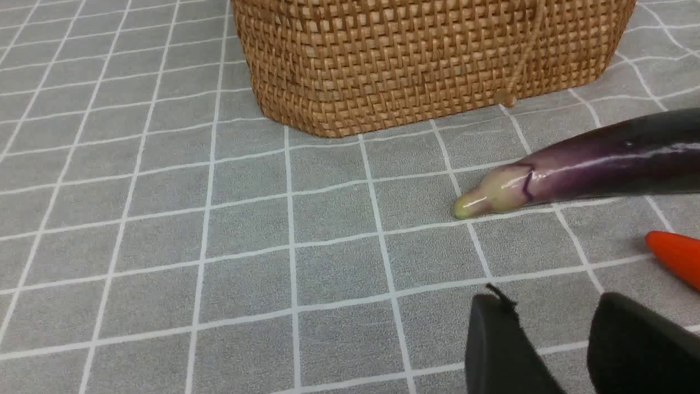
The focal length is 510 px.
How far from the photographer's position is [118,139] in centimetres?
34.5

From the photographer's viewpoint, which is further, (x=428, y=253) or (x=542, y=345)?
(x=428, y=253)

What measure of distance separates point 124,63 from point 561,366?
382 millimetres

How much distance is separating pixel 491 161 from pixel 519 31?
7.8 cm

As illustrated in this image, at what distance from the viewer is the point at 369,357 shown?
8.67 inches

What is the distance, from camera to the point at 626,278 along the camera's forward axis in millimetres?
236

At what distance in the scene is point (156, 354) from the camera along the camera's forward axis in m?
0.231

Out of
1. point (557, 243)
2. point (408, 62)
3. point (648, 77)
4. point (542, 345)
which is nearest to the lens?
point (542, 345)

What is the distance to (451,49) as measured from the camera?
0.979 ft

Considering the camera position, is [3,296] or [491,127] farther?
[491,127]

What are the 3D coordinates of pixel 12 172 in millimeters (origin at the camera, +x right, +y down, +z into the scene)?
(-219, -16, 331)

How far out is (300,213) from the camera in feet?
0.927

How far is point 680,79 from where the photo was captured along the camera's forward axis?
334 mm

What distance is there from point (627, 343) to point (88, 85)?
1.343 ft

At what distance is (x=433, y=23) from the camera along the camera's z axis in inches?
11.21

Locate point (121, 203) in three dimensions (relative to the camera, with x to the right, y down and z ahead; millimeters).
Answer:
(-135, 4, 301)

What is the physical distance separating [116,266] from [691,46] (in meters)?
0.401

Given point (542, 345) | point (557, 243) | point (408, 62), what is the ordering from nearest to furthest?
point (542, 345) → point (557, 243) → point (408, 62)

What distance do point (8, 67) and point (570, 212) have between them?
0.450 metres

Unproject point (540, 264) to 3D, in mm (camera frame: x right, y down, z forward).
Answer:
(92, 33, 245)

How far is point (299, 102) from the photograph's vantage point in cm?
31.2

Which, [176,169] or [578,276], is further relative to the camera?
[176,169]

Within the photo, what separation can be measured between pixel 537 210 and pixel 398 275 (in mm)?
84
